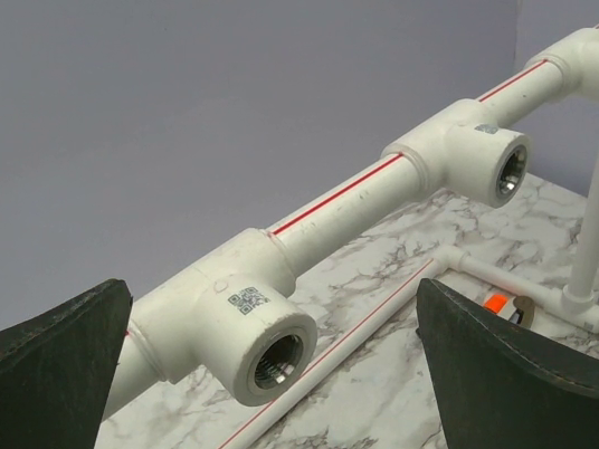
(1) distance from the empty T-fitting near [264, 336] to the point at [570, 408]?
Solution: Straight line: 107 millimetres.
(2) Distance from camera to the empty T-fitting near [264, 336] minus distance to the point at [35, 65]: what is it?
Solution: Something like -344 millimetres.
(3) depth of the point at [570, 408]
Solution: That's 70 millimetres.
